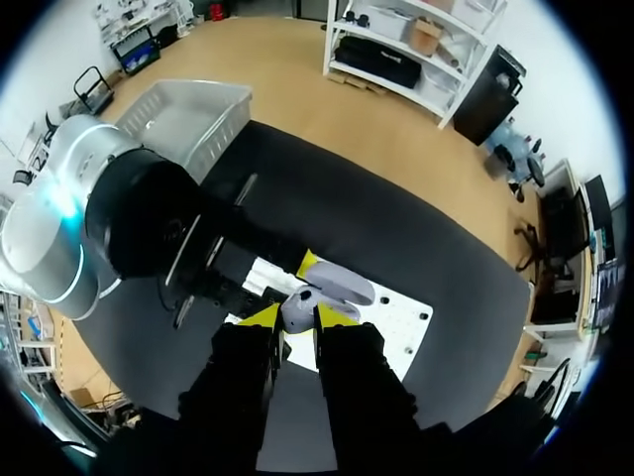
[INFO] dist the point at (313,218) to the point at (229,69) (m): 2.12
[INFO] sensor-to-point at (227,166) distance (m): 0.36
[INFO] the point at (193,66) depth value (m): 1.58
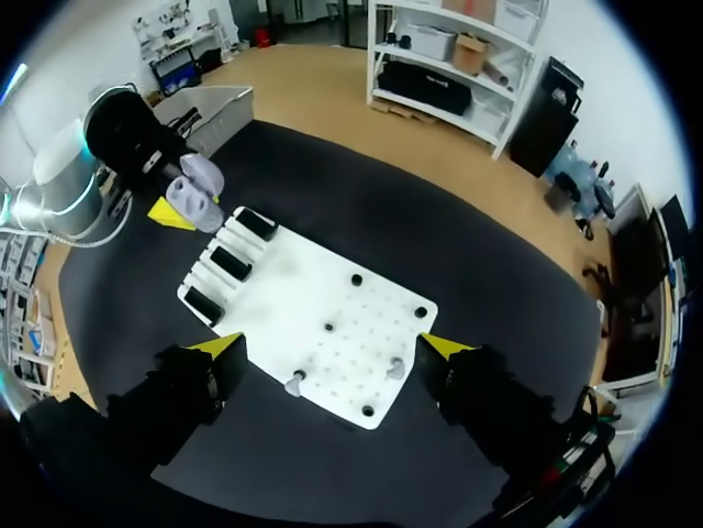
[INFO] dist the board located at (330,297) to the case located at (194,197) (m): 0.17
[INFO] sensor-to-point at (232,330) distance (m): 0.24
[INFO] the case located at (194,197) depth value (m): 0.14
